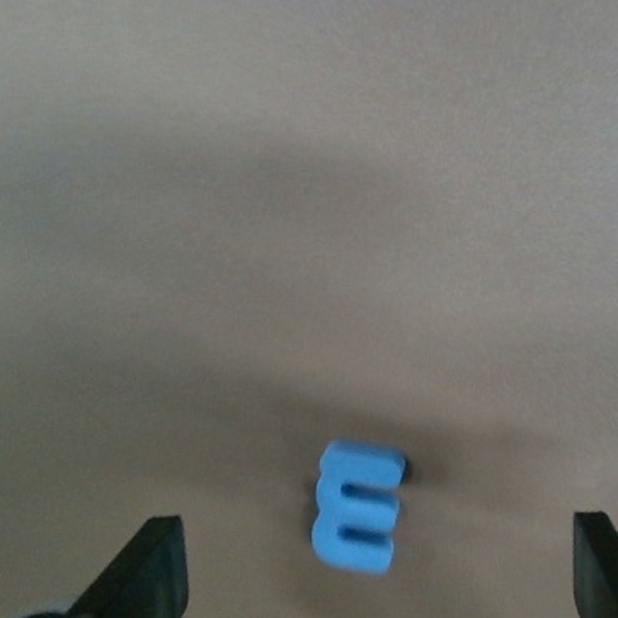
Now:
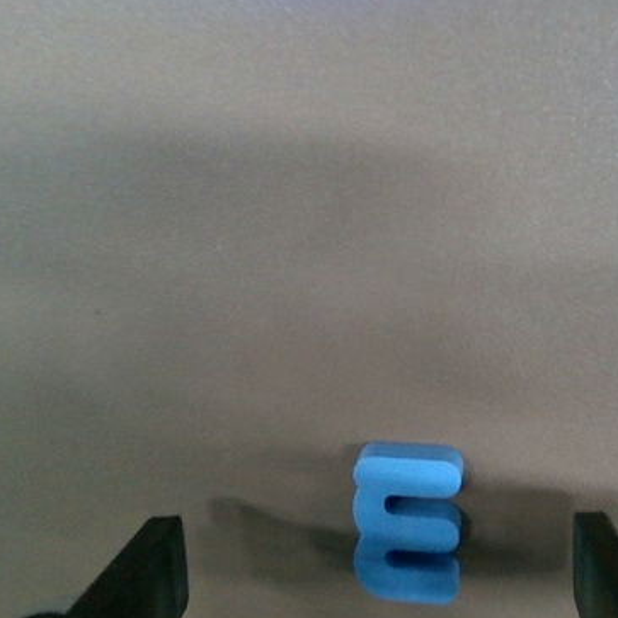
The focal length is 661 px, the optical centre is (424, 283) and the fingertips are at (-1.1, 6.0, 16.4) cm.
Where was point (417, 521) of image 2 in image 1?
[365, 506]
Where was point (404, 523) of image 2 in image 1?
[354, 506]
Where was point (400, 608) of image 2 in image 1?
[344, 574]
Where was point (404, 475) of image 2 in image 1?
[358, 467]
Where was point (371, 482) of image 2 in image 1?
[332, 471]
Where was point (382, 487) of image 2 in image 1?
[340, 476]
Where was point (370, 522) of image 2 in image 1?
[328, 503]
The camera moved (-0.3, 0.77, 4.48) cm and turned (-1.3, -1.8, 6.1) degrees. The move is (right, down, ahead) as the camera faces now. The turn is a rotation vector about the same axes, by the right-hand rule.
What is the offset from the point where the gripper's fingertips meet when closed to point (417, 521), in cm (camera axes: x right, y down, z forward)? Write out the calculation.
Match in image 1: (365, 506)
Lens distortion: small
With the camera's turn undone = (365, 506) rotated by (1.3, 1.8, -6.1) degrees = (409, 493)
Shift in y = 493 − 521 = -28 px
Pixels from centre = 493 − 283 = 210 px
Depth = (focal length × move down − pixels from centre × move ahead) / shift = (661 × 0.77 − 210 × 4.48) / (-28) = (508.97 − 940.8) / (-28) = -431.83 / (-28) = 15.4 cm
Right of the camera = (x − centre x) × depth / focal length = (417 − 424) × 15.4 / 661 = -0.2 cm
Down from the camera = (y − centre y) × depth / focal length = (521 − 283) × 15.4 / 661 = 5.5 cm
From the fingertips = (right, down, depth) − fingertips = (-0.2, 5.5, 15.4) − (-1.1, 6.0, 16.4) = (0.9, -0.5, -1.0) cm
If I closed now, would that point be between the fingertips? yes
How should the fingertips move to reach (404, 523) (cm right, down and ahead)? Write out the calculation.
Match in image 1: (354, 506)
Lens distortion: small
With the camera's turn undone = (354, 506) rotated by (1.3, 1.8, -6.1) degrees = (398, 494)
Shift in y = 494 − 523 = -29 px
Pixels from centre = 494 − 283 = 211 px
Depth = (focal length × move down − pixels from centre × move ahead) / shift = (661 × 0.77 − 211 × 4.48) / (-29) = (508.97 − 945.28) / (-29) = -436.31 / (-29) = 15.0 cm
Right of the camera = (x − centre x) × depth / focal length = (404 − 424) × 15.0 / 661 = -0.5 cm
Down from the camera = (y − centre y) × depth / focal length = (523 − 283) × 15.0 / 661 = 5.4 cm
From the fingertips = (right, down, depth) − fingertips = (-0.5, 5.4, 15.0) − (-1.1, 6.0, 16.4) = (0.6, -0.6, -1.4) cm
If I closed now, would that point be between the fingertips? yes
